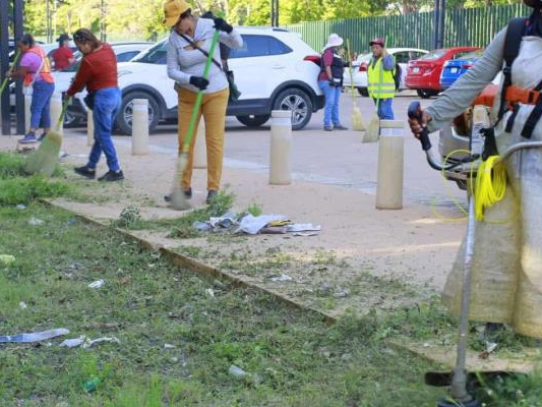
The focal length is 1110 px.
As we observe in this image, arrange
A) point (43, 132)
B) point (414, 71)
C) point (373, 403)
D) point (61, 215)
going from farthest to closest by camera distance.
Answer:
1. point (414, 71)
2. point (43, 132)
3. point (61, 215)
4. point (373, 403)

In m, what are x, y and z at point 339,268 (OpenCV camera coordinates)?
(0.45, 0.42, 7.27)

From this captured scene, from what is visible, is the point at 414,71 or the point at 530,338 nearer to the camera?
the point at 530,338

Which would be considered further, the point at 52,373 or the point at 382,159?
the point at 382,159

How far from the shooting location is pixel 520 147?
4.55 m

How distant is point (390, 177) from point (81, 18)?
66620mm

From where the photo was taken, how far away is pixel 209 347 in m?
5.56

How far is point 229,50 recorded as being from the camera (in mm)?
10295

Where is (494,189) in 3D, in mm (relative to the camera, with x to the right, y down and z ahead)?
(980, -60, 4868)

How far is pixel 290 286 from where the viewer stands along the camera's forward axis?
672 cm

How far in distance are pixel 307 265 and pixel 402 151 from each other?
2.92m

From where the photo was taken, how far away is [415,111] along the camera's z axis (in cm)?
479

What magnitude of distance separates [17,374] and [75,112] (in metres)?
16.0

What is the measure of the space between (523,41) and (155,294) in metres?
2.95

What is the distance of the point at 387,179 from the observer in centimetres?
986

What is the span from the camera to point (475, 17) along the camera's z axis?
3775cm

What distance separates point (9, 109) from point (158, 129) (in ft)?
9.23

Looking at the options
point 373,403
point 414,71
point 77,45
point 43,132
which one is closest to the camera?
point 373,403

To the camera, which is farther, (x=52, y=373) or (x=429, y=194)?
(x=429, y=194)

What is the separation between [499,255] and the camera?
4.97m

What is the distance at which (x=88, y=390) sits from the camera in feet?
15.9

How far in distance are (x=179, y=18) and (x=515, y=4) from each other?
90.4 ft

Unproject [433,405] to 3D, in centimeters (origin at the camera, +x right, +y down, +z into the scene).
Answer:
(64, 79, 436)
